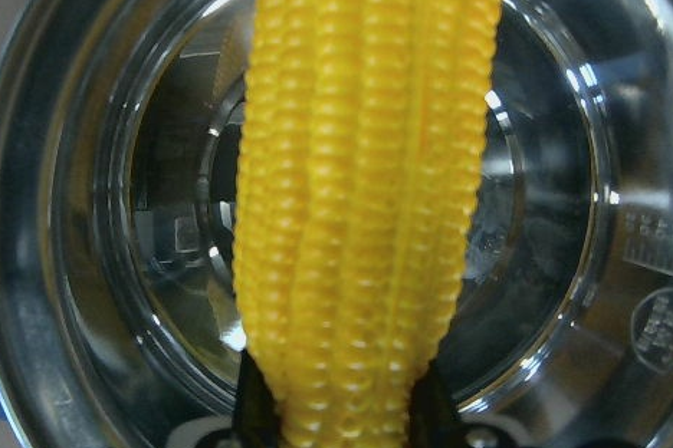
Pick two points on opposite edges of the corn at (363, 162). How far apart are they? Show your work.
Actual span ≈ 5.0 cm
Opposite edges: (240, 148), (479, 176)
Span in pixels = √((479 - 240)² + (176 - 148)²) = 241 px
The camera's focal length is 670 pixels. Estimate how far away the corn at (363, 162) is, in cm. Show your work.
Distance = focal length · actual span / span in pixels = 670 · 5.0 / 241 = 13.9 cm
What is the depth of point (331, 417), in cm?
13.2
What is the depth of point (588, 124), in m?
0.25
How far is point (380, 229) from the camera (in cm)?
13.0
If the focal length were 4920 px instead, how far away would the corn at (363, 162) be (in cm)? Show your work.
Distance = focal length · actual span / span in pixels = 4920 · 5.0 / 241 = 102.1 cm
